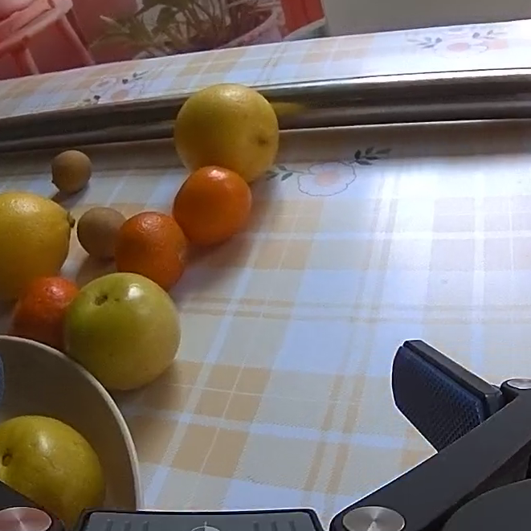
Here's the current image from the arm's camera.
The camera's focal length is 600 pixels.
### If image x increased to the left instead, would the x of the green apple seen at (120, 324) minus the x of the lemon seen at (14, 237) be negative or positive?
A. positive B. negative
B

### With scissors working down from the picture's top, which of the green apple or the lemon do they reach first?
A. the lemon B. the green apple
A

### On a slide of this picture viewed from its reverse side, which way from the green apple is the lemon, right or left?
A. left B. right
B

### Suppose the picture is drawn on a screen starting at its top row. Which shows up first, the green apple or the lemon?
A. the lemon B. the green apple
A

